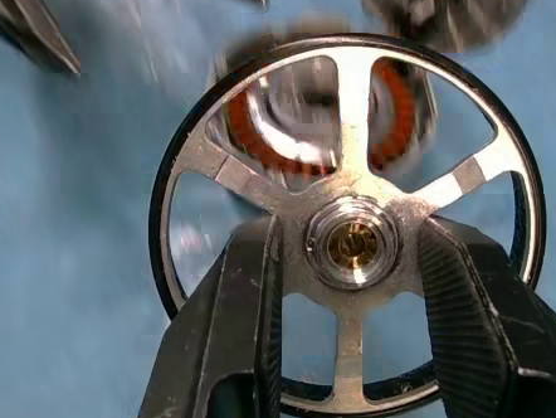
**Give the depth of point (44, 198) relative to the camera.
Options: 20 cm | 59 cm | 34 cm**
20 cm

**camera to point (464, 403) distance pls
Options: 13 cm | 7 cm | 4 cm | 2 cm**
7 cm

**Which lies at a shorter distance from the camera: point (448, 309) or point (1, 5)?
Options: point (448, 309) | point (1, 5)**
point (448, 309)

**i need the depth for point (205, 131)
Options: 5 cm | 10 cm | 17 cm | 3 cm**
10 cm

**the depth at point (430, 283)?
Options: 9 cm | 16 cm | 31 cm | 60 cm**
9 cm

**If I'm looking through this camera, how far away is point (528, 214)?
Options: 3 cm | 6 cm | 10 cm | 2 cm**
10 cm

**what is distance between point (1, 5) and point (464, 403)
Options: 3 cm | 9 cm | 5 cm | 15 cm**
15 cm

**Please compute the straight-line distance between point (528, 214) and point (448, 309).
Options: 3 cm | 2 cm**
3 cm

